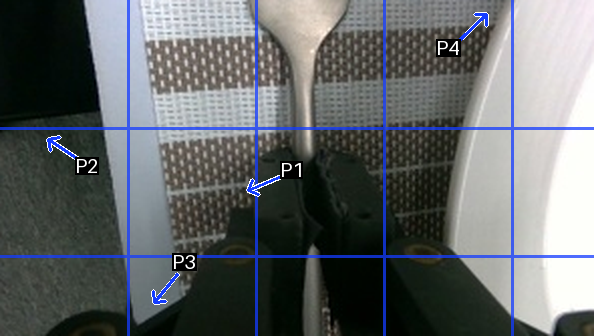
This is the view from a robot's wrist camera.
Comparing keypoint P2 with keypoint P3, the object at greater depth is keypoint P2.
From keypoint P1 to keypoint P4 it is 7.2 cm.
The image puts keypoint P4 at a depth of 10.9 cm.
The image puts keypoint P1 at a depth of 10.5 cm.
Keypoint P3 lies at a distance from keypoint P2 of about 64.8 cm.
